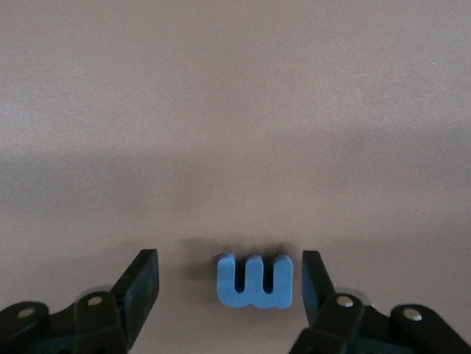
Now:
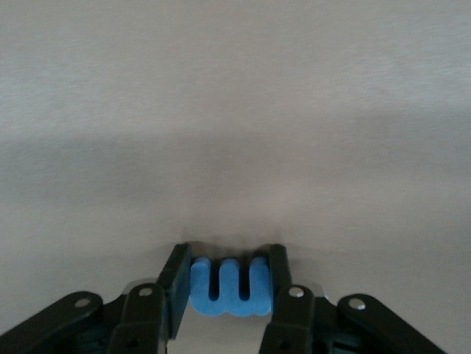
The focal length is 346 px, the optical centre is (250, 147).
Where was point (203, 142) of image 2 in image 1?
[198, 163]
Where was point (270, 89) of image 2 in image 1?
[259, 115]
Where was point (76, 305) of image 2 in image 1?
on the gripper
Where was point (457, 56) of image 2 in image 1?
[421, 87]
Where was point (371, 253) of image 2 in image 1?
[350, 262]
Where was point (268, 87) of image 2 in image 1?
[257, 114]
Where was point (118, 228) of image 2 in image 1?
[119, 242]
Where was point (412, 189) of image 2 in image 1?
[385, 204]
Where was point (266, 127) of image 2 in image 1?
[255, 149]
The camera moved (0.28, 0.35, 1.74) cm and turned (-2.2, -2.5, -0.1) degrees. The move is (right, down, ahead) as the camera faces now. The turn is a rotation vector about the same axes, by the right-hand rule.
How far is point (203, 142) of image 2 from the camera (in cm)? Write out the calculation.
Same point in image 1: (198, 163)
Lens distortion: small
With the camera's turn undone = (198, 163) rotated by (2.2, 2.5, 0.1) degrees = (213, 150)
Disparity in x = 213 - 203 = 10 px
Pixels from centre = 213 - 250 = -37 px
Depth = (focal length · move right - pixels from centre · move ahead) / disparity = (346 · 0.28 - (-37) · 1.74) / 10 = (96.88 - (-64.38)) / 10 = 161.26 / 10 = 16.1 cm
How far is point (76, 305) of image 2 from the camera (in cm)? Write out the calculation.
Same point in image 1: it moves with the camera, so can't triangulate
Estimated depth ≈ 10.7 cm
